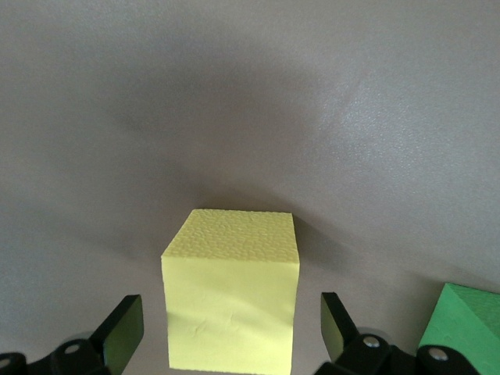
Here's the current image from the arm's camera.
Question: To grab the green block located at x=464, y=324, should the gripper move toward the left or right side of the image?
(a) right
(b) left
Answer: (a) right

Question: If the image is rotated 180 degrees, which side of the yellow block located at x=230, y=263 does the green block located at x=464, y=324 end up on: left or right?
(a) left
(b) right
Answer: (a) left

